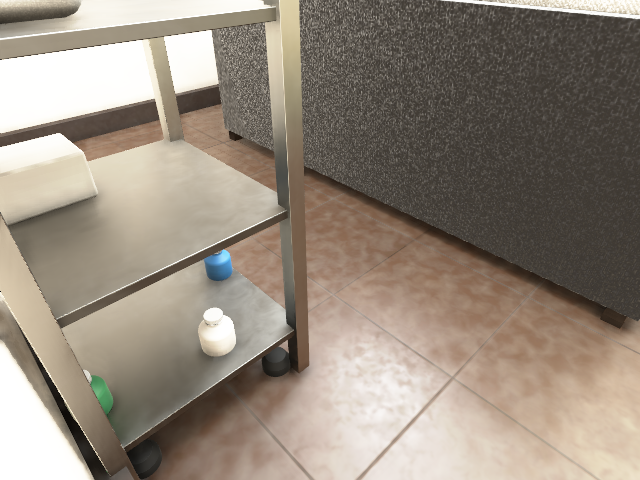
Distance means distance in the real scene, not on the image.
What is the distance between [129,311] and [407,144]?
962 mm

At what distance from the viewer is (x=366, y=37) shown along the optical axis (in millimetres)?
1329

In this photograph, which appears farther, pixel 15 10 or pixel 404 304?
pixel 404 304

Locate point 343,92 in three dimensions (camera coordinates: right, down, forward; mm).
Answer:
(83, -523, 1494)

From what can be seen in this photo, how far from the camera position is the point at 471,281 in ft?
4.21

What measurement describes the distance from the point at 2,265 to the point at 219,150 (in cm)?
170.8

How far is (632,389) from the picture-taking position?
0.97 meters

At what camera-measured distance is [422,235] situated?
1.49m

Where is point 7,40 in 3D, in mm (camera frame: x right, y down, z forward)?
(-289, -184, 389)

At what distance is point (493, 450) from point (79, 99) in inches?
92.94

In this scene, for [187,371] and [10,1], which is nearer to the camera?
[10,1]

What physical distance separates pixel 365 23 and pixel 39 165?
1021mm

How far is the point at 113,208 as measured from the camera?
2.487 feet

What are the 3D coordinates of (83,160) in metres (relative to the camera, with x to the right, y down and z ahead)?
(-0.420, -0.141, 0.748)

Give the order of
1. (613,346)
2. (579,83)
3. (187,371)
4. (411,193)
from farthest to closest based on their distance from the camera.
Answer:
(411,193)
(613,346)
(579,83)
(187,371)

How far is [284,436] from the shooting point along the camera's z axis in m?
0.89

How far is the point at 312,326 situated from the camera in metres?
1.14

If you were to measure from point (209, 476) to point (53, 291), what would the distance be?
483 mm

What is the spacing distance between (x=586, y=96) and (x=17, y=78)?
2283mm

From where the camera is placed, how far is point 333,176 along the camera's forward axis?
67.71 inches

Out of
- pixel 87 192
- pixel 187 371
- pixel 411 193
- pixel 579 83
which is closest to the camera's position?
pixel 87 192

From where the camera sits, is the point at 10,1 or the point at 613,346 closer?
the point at 10,1

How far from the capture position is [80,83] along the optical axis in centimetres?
214.0
